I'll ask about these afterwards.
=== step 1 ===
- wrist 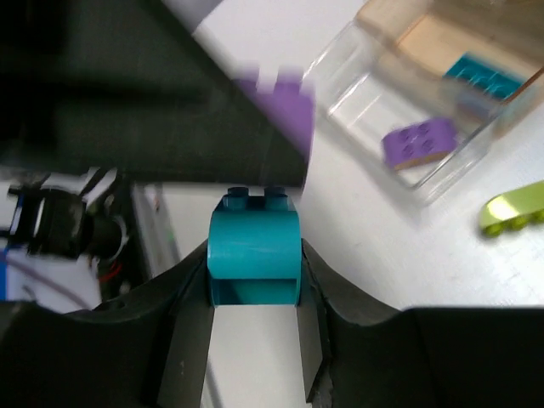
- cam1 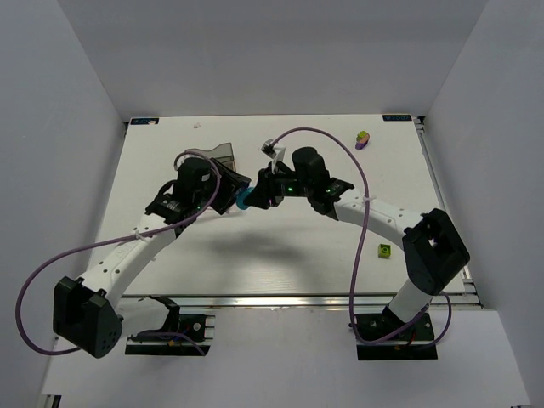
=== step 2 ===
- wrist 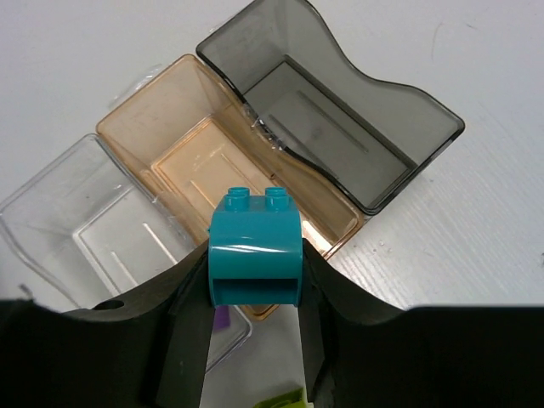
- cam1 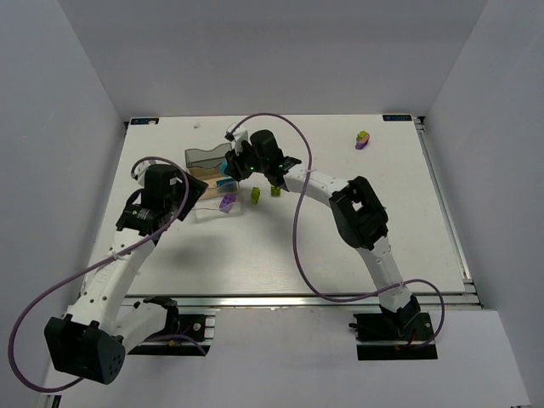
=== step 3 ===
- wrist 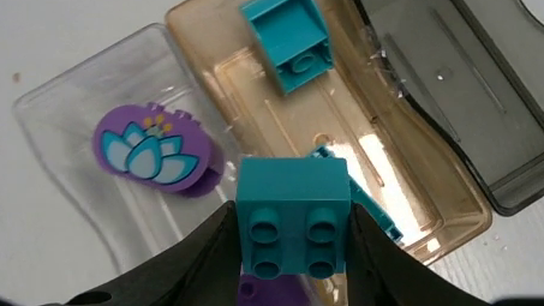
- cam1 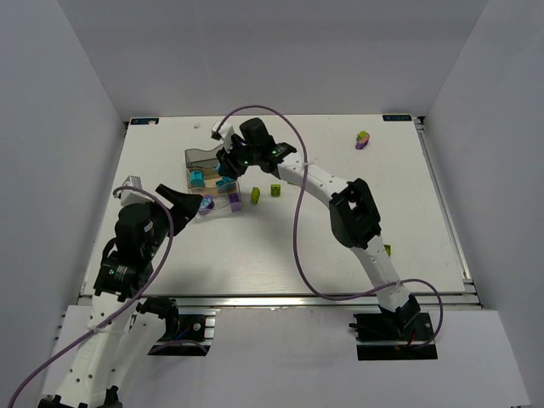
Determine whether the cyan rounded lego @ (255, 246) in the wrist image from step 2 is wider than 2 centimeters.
Yes.
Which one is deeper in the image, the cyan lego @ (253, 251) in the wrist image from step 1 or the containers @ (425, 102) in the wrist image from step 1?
containers
